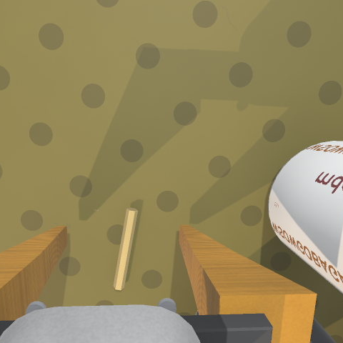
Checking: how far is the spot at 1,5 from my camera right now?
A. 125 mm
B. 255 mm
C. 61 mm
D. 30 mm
A.
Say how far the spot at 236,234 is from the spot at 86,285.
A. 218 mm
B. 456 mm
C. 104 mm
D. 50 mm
C.
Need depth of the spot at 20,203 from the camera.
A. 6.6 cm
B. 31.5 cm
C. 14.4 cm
C.
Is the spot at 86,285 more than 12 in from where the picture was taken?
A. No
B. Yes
A.
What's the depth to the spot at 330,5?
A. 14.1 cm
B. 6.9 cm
A.
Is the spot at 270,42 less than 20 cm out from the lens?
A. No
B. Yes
B.
